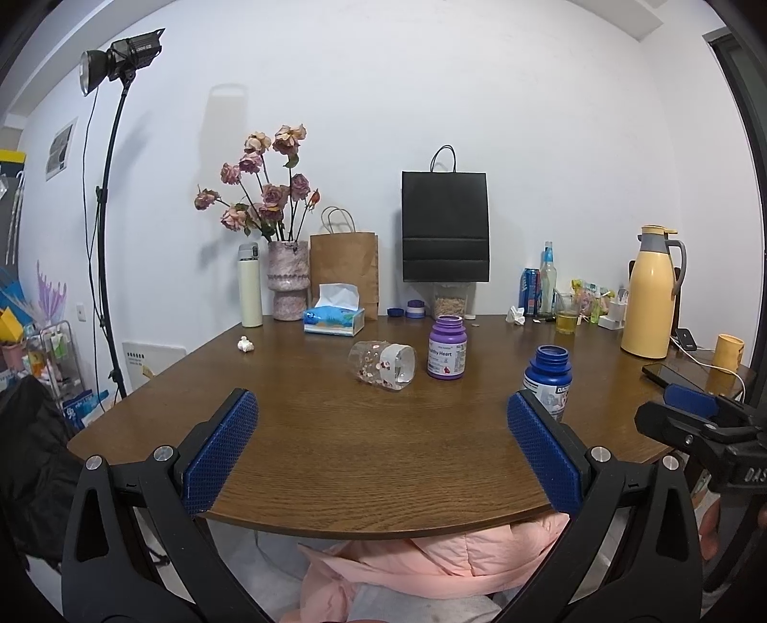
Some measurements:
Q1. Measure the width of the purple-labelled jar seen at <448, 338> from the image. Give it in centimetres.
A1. 6.1 centimetres

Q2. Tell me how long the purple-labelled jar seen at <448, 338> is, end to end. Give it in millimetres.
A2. 106 millimetres

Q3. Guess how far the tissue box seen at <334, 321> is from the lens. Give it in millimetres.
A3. 713 millimetres

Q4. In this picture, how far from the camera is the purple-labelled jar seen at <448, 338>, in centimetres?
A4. 46.0 centimetres

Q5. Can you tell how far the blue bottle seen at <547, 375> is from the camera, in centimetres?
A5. 29.6 centimetres

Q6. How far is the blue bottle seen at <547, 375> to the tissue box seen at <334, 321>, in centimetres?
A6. 51.8 centimetres

